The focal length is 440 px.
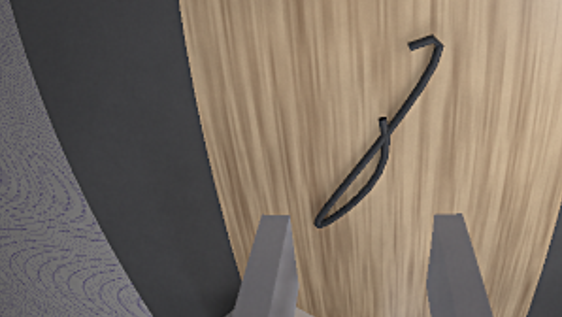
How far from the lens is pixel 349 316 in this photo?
33.8 cm

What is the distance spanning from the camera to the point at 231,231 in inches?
12.07

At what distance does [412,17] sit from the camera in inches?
8.30

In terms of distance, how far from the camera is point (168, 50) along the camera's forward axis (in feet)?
0.803

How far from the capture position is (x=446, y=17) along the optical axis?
0.680 ft

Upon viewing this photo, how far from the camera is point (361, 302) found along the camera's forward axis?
327 mm

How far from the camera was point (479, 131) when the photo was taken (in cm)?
23.7

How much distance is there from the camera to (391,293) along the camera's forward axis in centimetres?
31.7
